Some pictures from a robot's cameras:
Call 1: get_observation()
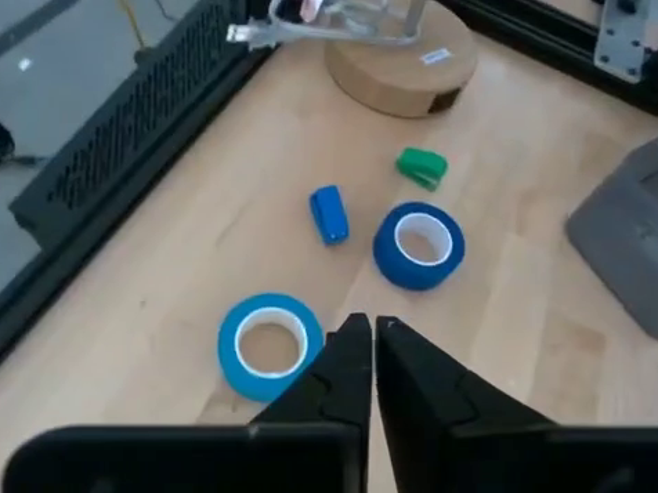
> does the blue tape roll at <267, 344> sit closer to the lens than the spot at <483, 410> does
No.
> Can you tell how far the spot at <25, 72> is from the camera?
About 1432 millimeters.
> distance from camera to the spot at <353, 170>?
I'd say 365 millimeters.
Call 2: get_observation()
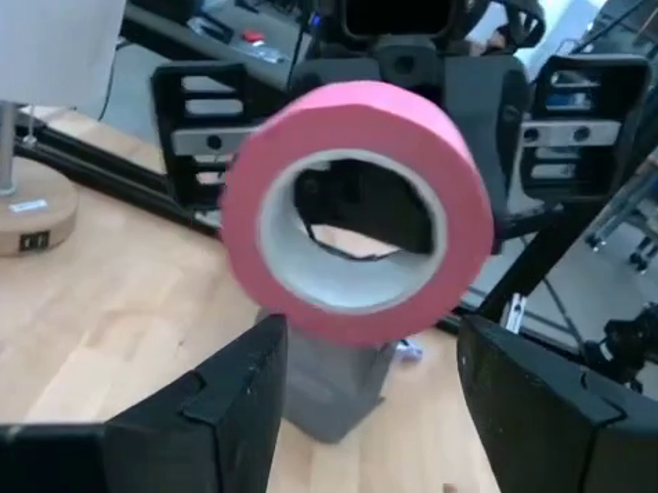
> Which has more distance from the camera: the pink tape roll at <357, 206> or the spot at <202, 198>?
That's the spot at <202, 198>.
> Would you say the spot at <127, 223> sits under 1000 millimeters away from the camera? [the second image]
Yes.
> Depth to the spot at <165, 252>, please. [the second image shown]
The spot at <165, 252> sits about 549 millimeters away.
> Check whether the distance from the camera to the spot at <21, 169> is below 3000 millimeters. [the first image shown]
Yes.
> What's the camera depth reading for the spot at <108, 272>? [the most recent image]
I'd estimate 484 millimeters.
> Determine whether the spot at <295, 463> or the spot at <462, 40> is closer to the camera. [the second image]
Pretty sure it's the spot at <462, 40>.
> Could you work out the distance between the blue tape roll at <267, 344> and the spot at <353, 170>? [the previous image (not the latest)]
About 159 millimeters.
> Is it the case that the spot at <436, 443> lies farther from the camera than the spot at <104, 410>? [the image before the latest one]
No.
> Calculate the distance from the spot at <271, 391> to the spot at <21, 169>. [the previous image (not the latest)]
Approximately 1345 millimeters.
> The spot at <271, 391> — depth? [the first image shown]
Maybe 251 millimeters.
